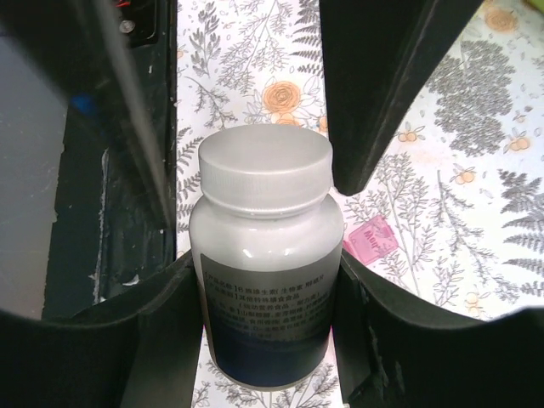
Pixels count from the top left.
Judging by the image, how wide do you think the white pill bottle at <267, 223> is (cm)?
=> ~4.4 cm.
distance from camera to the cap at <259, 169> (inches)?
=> ~3.3 in.
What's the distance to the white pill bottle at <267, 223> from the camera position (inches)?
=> ~3.5 in.
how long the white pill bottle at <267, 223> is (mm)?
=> ~94 mm.
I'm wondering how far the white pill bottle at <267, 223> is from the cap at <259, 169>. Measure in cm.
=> ~1.5 cm.
